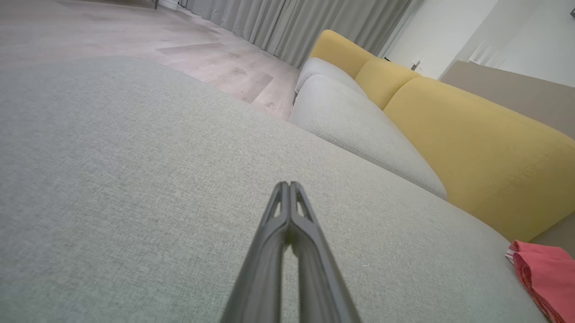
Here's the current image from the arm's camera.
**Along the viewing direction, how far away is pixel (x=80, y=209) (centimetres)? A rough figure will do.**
It's 15 centimetres away.

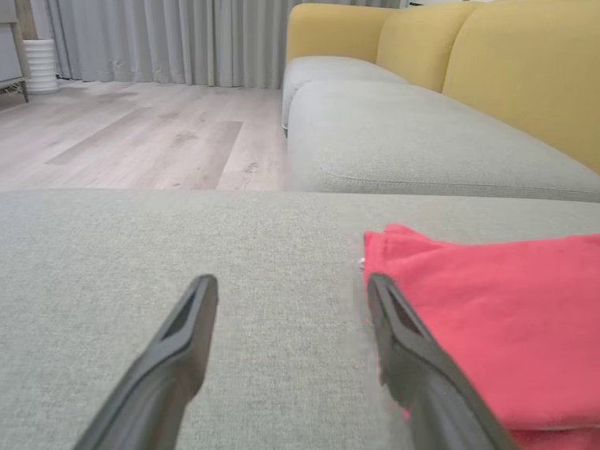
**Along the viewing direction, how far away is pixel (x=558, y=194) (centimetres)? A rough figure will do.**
It's 63 centimetres away.

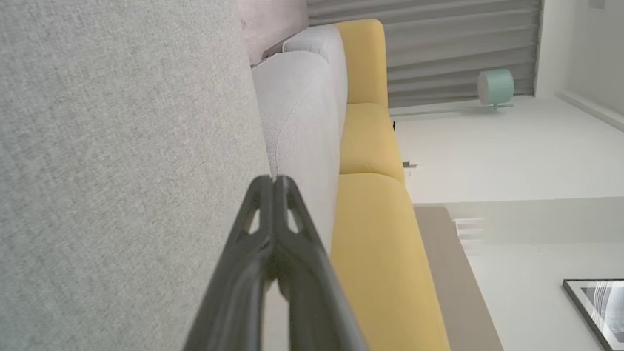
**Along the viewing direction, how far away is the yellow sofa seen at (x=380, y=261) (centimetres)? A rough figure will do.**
It's 119 centimetres away.

